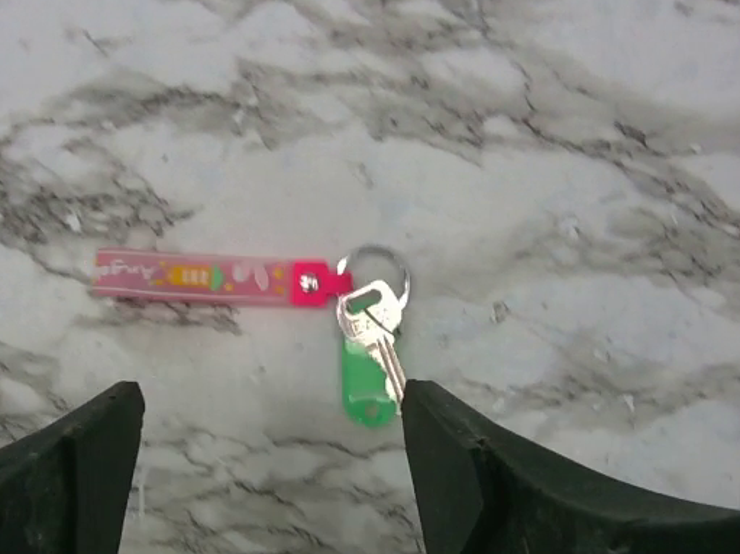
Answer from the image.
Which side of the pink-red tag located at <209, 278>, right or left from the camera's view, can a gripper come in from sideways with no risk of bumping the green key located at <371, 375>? left
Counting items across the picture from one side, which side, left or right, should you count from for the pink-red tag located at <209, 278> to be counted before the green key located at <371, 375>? left
